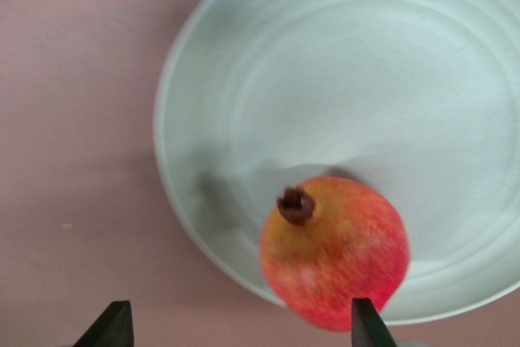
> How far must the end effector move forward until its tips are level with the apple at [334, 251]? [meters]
About 0.016 meters.
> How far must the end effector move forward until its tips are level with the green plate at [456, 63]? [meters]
About 0.028 meters.
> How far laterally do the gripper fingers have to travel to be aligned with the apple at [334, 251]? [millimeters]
Right: 44 millimeters.
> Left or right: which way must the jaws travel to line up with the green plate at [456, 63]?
Right.
